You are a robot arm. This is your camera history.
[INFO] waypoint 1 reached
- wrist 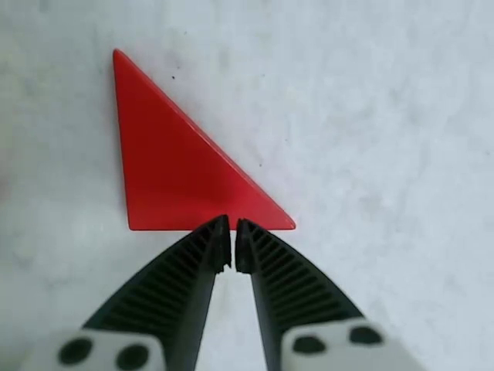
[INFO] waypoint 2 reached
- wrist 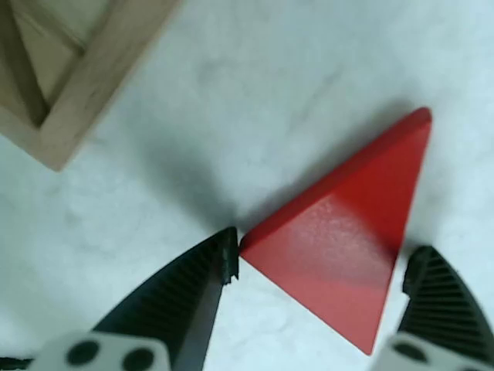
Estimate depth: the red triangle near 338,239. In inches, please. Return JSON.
{"answer_in": 4.2}
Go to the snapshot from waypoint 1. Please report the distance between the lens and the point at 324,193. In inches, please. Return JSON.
{"answer_in": 5.7}
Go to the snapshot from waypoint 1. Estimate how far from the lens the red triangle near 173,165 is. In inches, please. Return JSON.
{"answer_in": 5.4}
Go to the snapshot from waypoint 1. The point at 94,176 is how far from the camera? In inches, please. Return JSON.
{"answer_in": 5.7}
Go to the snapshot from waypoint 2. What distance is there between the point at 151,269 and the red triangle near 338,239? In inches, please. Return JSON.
{"answer_in": 2.9}
